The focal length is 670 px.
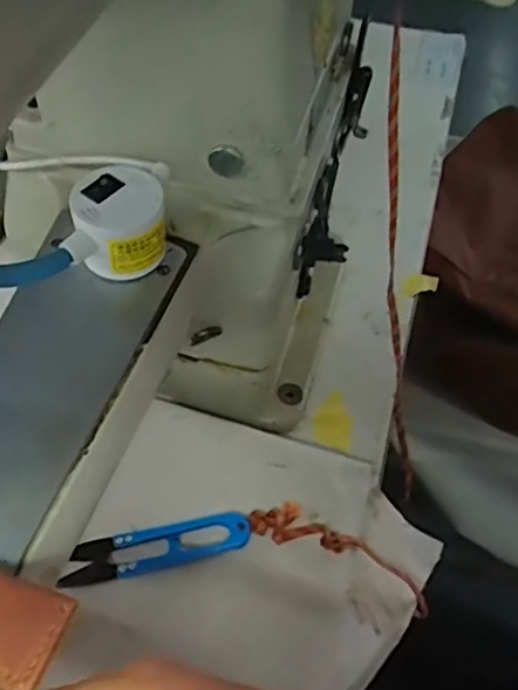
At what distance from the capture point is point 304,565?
344 mm

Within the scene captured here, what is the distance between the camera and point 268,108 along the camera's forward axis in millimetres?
258

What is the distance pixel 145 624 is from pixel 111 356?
5.89 inches

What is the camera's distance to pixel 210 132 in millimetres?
277

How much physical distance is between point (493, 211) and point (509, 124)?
0.363ft

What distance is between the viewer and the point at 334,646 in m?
0.34

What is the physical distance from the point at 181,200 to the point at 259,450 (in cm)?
15.3

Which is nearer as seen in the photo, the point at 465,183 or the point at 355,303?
the point at 355,303

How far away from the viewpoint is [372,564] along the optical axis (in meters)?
0.37

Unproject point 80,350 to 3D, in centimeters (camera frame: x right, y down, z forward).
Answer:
(-6.9, 0.2, 25.4)

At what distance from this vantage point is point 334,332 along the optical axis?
45.3cm

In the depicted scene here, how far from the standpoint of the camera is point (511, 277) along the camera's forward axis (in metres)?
0.64

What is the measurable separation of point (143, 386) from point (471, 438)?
47.3 centimetres

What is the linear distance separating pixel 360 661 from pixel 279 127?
10.34 inches

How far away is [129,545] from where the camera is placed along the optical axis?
1.130ft

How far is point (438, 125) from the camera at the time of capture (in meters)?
0.58

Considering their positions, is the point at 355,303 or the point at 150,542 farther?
the point at 355,303

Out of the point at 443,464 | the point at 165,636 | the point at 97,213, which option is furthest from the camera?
the point at 443,464

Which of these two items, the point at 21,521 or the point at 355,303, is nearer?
the point at 21,521

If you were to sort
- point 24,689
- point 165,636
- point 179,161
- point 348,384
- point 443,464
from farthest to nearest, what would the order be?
point 443,464 → point 348,384 → point 165,636 → point 179,161 → point 24,689

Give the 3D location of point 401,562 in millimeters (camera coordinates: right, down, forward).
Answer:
(80, 123, 388)

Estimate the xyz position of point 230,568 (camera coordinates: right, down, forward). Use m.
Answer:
(-0.015, 0.113, 0.342)

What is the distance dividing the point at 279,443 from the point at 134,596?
11.1cm
